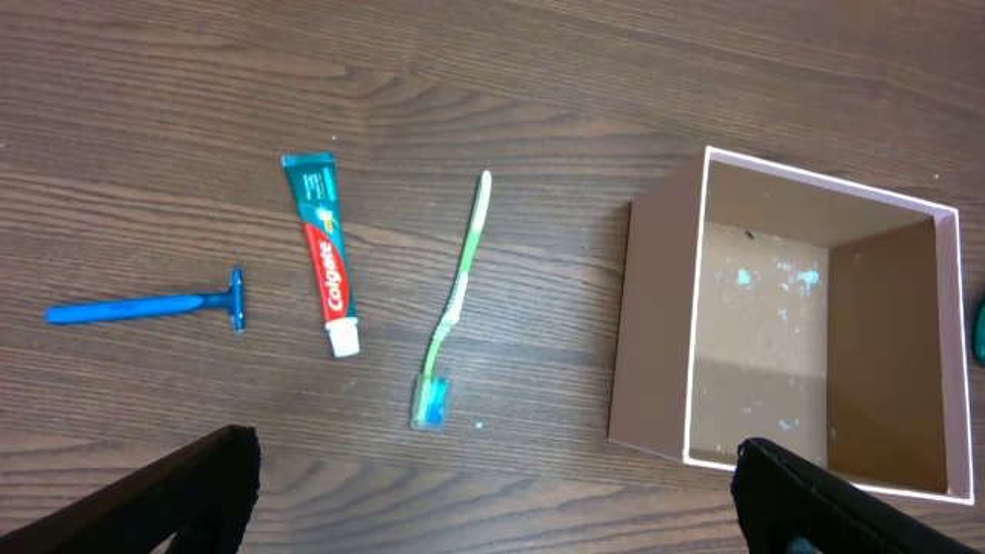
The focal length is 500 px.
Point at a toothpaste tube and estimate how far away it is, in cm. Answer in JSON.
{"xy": [310, 168], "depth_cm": 34.8}
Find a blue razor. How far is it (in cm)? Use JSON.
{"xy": [73, 314], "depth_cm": 30.0}
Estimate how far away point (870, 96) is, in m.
0.47
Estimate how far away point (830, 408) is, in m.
0.40
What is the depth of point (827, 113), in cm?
45.6
